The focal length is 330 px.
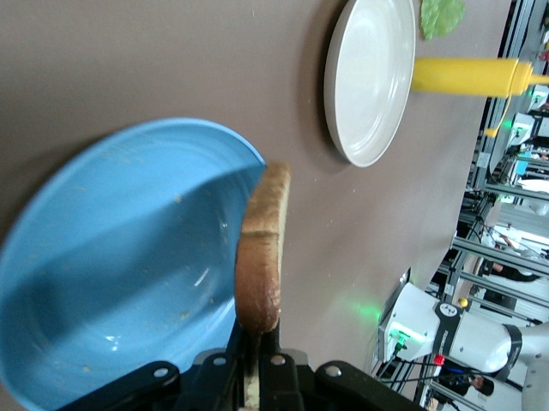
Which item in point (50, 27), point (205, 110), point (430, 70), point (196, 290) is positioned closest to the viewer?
point (50, 27)

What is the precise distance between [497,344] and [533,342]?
6.7 cm

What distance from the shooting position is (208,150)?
0.745 ft

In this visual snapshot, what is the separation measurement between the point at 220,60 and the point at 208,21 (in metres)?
0.025

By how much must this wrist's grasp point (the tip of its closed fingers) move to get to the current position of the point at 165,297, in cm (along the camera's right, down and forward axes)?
(-7.1, 0.3, 7.9)

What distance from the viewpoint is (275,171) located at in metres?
0.183

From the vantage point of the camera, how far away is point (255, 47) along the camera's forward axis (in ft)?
0.832

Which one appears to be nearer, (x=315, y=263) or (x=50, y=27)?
(x=50, y=27)

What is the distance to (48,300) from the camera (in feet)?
0.592

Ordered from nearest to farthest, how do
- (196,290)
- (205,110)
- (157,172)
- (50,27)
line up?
(50,27) < (157,172) < (205,110) < (196,290)

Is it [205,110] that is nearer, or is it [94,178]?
[94,178]

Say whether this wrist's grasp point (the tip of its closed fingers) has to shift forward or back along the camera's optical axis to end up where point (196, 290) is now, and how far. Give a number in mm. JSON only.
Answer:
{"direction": "forward", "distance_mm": 96}

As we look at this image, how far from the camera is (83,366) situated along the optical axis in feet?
0.661

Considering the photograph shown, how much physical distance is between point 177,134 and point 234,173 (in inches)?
2.23

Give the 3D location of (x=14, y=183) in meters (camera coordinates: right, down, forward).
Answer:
(-0.126, -0.012, 0.158)

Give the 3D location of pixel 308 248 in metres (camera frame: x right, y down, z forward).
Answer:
(0.038, 0.048, 0.406)

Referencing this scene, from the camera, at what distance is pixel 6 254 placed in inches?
6.12

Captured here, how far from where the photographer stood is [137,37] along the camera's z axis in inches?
7.29

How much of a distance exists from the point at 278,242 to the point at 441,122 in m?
0.721

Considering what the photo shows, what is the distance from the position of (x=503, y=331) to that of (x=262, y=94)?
0.751 m

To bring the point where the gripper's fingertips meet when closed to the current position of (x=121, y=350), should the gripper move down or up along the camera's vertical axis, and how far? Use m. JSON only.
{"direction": "down", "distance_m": 0.033}

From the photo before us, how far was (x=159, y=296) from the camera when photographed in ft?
0.786

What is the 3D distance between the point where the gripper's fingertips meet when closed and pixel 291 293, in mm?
243

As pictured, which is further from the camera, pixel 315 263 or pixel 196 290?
pixel 315 263

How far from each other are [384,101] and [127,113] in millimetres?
350

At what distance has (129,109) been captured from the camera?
0.632ft

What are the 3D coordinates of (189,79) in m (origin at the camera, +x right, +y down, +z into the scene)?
(-0.058, -0.086, 0.218)
